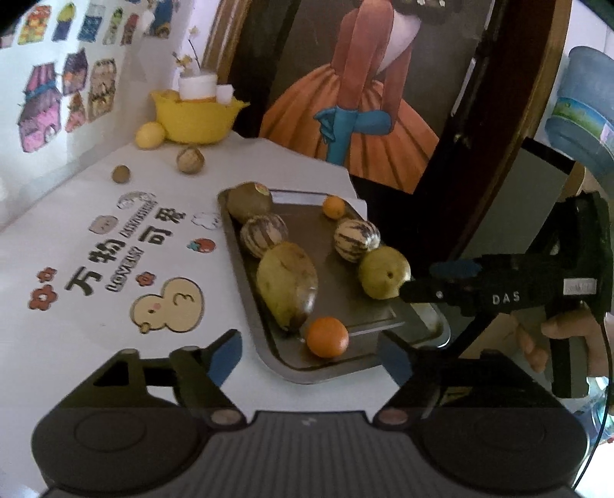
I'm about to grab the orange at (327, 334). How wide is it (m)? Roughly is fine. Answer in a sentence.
A grasp on the orange at (327, 334) requires a jaw opening of about 0.03 metres.

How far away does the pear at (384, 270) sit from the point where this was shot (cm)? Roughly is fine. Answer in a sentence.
In camera coordinates, the pear at (384, 270) has a depth of 27 centimetres.

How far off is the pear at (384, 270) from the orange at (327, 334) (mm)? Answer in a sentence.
The vector from the orange at (327, 334) to the pear at (384, 270) has a length of 92 millimetres.

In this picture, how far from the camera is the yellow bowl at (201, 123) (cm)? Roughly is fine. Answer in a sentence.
The range from the camera to the yellow bowl at (201, 123) is 47 centimetres.

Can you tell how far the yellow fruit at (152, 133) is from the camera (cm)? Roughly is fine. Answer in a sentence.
Measured from the camera, the yellow fruit at (152, 133) is 44 centimetres away.

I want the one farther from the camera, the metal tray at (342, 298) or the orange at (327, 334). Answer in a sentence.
Measured from the camera, the farther of the metal tray at (342, 298) and the orange at (327, 334) is the metal tray.

